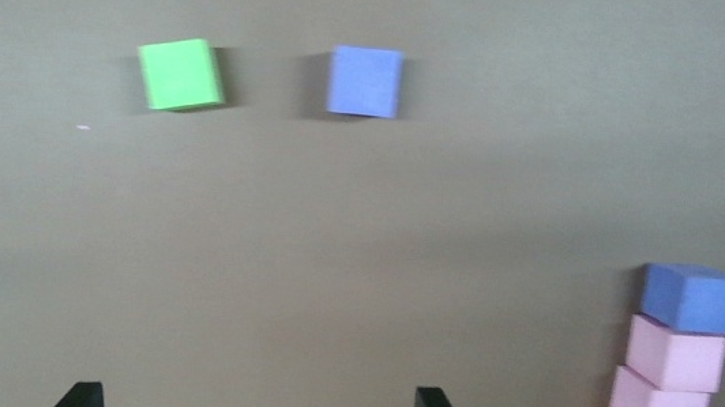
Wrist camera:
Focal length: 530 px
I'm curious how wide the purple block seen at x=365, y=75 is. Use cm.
6.3cm
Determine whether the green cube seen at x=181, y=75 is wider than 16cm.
no
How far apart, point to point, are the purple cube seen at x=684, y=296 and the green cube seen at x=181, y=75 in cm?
55.5cm
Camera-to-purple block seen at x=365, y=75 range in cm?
49.8cm
